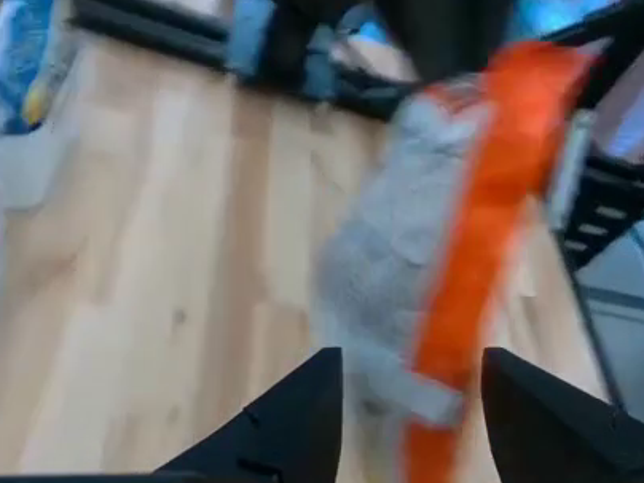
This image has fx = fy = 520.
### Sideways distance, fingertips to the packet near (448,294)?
right by 0.3 inches

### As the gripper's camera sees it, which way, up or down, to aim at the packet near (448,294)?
up

